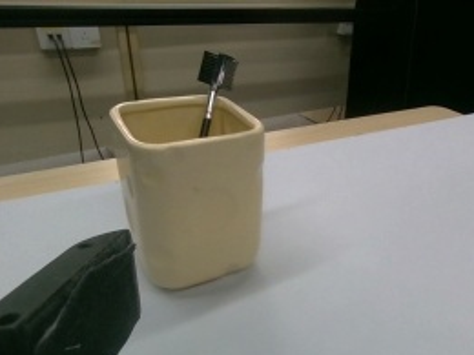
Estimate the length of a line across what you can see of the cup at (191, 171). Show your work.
True size ≈ 12.9 cm
Edges: (184, 97), (203, 280)
Apparent size = sqrt((203 - 184)^2 + (280 - 97)^2) = 184 px
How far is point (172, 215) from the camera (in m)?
0.230
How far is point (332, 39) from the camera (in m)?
1.743
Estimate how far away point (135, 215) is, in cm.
24.1
